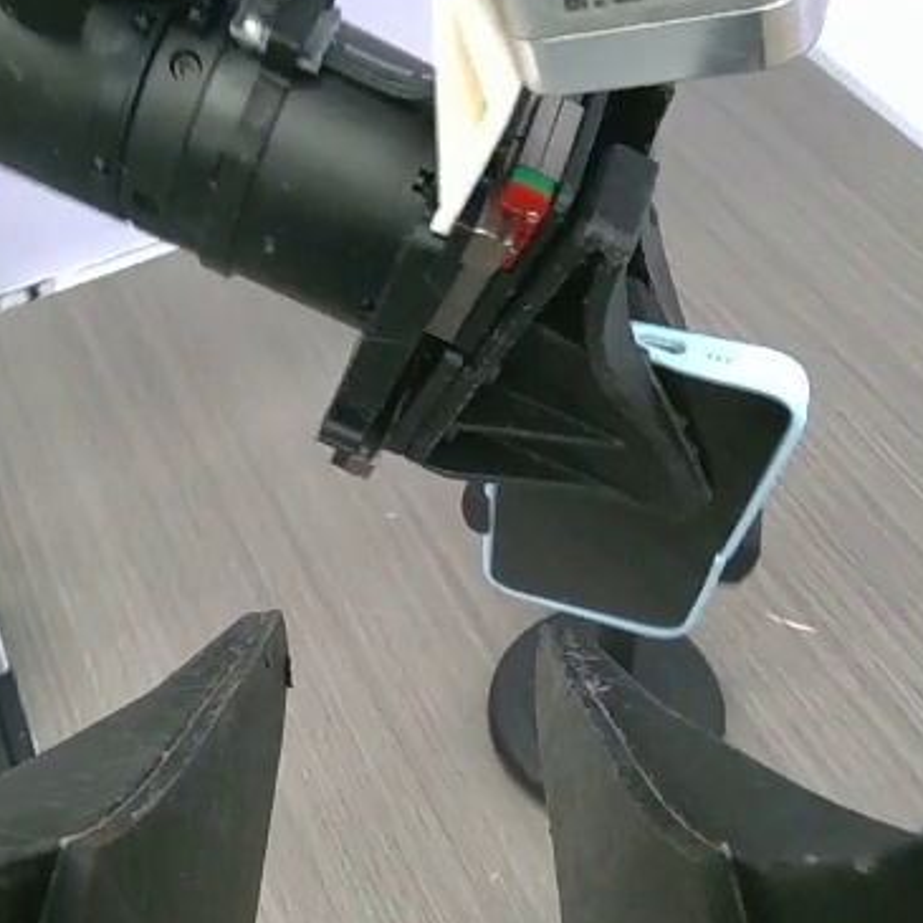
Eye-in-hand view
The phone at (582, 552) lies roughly 17.1 cm from the fingertips.
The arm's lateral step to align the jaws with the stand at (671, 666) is 12.3 cm to the right.
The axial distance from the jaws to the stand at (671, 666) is 18.0 cm.
